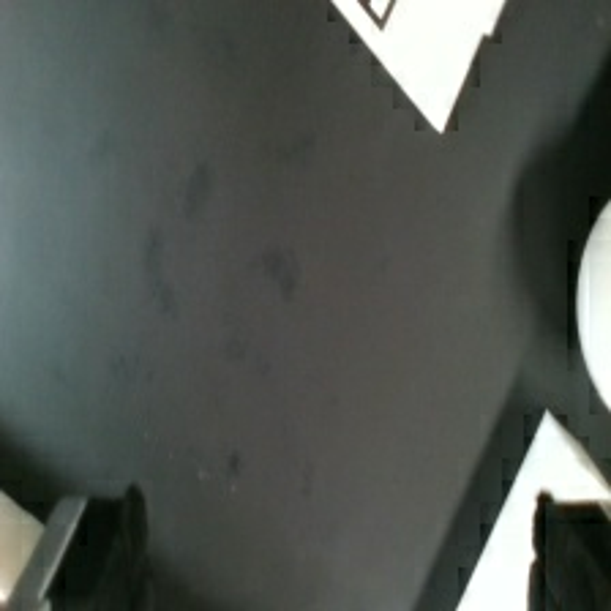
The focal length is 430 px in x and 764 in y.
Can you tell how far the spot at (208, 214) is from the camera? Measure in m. 0.187m
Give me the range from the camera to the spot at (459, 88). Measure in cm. 17.8cm
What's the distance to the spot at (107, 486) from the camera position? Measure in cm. 21.0cm
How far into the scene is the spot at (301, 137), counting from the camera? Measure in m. 0.182m
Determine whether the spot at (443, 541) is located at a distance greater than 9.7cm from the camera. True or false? true
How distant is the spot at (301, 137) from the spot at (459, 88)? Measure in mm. 66mm
